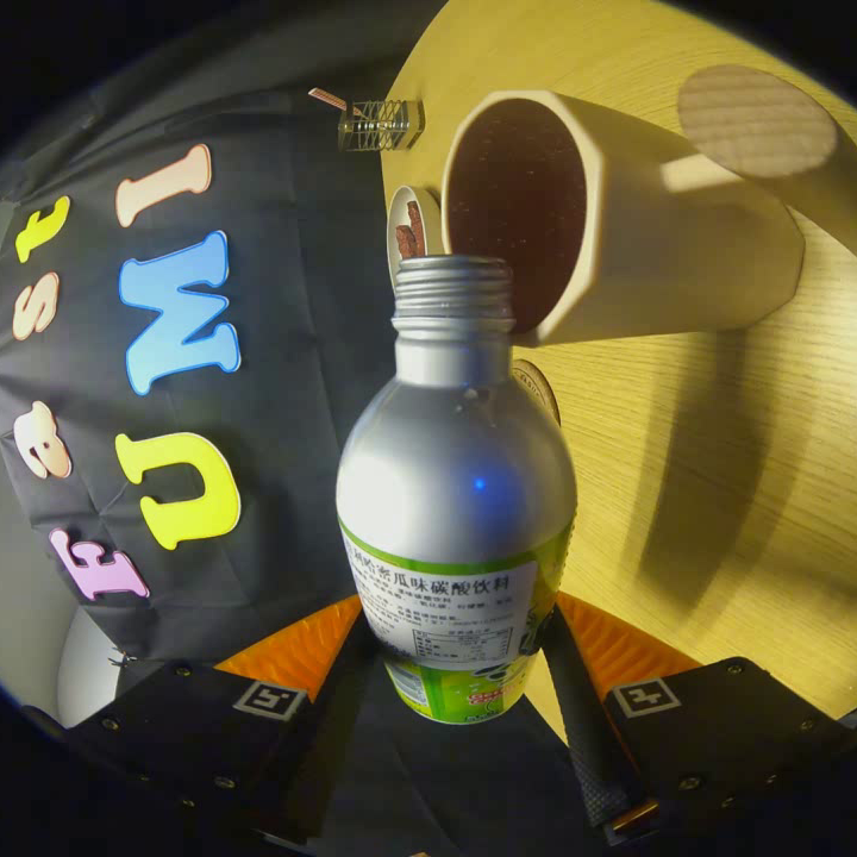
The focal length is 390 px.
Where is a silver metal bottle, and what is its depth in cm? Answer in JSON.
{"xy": [456, 476], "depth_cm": 8.0}
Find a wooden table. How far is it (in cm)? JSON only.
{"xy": [759, 476], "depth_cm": 14.7}
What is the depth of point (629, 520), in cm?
25.0
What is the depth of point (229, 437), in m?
0.714
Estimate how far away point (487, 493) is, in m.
0.081
